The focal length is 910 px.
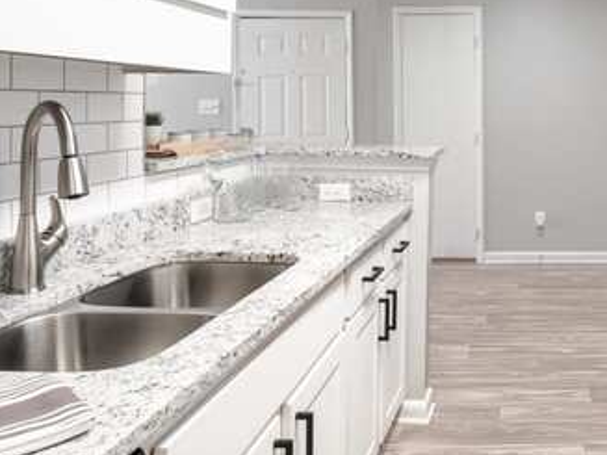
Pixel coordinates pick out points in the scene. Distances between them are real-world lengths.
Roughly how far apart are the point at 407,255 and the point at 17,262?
6.55 ft

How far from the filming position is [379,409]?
2.97m

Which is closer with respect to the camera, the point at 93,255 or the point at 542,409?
the point at 93,255

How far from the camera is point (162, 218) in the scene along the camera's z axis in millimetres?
2563

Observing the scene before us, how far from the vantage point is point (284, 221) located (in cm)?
290

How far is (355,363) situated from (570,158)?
5062 mm

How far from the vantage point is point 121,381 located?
1185mm

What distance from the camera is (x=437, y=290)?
20.3ft

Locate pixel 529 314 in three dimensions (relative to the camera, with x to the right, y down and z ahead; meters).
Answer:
(1.34, 0.52, 5.40)

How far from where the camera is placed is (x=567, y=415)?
143 inches

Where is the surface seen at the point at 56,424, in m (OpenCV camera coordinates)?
(-0.26, 0.21, 0.98)

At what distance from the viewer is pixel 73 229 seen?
207 cm

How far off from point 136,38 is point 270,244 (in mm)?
833

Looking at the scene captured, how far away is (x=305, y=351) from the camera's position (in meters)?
1.85

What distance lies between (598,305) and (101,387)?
4.90 m

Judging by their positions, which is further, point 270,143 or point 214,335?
point 270,143

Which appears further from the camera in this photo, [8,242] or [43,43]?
[8,242]

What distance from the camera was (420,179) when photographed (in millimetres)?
3542

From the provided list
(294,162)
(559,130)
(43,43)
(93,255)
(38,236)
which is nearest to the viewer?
(43,43)

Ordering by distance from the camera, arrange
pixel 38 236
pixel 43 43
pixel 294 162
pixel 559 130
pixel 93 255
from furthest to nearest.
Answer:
pixel 559 130 → pixel 294 162 → pixel 93 255 → pixel 38 236 → pixel 43 43

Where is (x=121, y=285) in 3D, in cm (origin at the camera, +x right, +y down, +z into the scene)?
(-39, 12, 198)

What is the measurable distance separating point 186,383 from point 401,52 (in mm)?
6314

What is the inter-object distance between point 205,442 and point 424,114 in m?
6.19
